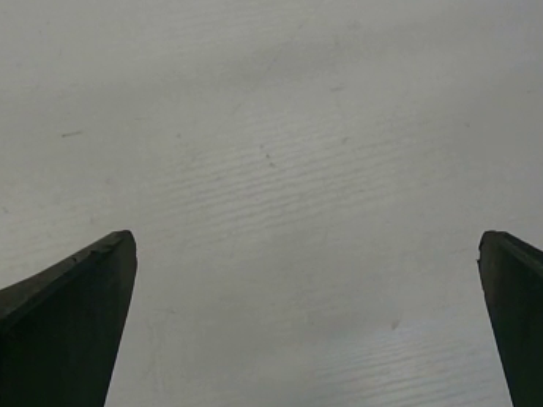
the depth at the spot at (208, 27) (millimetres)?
285 millimetres
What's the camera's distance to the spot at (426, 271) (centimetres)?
26.8 centimetres
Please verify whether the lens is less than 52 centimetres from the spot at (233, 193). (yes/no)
yes
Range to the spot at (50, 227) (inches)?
10.9 inches
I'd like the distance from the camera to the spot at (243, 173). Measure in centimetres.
27.6 centimetres
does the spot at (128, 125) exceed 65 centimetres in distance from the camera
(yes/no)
no
